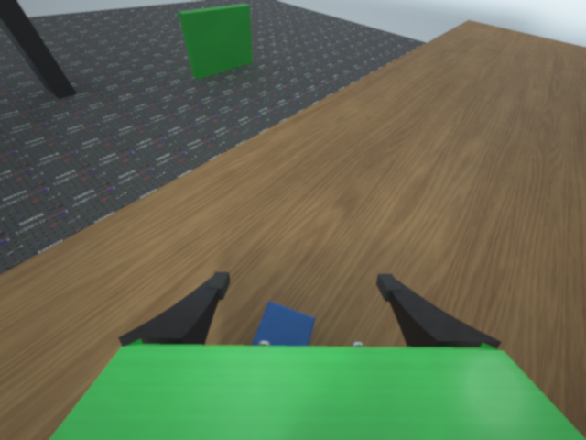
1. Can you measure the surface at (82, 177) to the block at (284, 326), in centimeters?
Roughly 152.5 centimeters.
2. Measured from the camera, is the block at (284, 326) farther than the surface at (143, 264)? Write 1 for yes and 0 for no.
0
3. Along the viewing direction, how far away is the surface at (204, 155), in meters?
Roughly 1.353 meters.
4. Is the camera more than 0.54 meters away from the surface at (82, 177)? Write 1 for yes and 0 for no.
1
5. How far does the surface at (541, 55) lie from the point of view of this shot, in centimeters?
Roughly 68.1 centimeters.
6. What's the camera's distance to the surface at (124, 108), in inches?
Roughly 62.8 inches.
